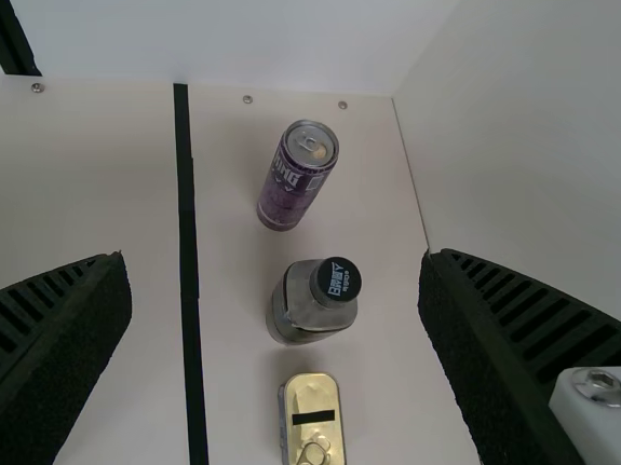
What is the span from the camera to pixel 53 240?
1.468 ft

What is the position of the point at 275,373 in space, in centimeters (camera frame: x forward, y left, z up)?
(45.8, 3.8, -15.4)

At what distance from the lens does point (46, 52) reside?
1.594ft

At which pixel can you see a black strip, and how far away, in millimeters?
(189, 247), 485 millimeters

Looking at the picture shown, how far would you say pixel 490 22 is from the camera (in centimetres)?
45.9

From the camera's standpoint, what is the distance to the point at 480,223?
1.604 ft

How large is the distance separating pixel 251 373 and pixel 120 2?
1.370 feet

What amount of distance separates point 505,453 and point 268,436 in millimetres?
410

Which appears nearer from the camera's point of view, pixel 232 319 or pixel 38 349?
pixel 38 349

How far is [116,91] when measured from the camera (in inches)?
21.03

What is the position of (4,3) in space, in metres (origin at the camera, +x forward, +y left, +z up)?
(0.425, 0.311, 0.233)

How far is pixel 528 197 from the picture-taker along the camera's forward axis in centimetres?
42.4

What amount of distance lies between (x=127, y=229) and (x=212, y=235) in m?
0.09

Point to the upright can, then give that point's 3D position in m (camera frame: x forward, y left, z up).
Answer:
(293, 182), at (0.414, 0.017, 0.048)

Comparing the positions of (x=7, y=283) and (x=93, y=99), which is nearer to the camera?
(x=7, y=283)

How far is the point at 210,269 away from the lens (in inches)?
18.97

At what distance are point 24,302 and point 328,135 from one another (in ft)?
1.14

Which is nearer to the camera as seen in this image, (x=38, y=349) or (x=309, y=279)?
(x=38, y=349)

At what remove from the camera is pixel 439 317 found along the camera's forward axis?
0.10m
